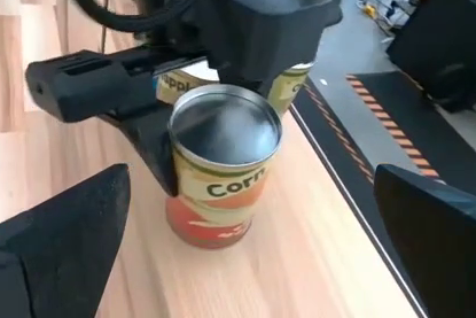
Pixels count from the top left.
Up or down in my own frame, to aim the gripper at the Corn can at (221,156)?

down

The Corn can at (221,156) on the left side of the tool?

Yes

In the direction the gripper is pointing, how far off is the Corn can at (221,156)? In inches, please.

3.8

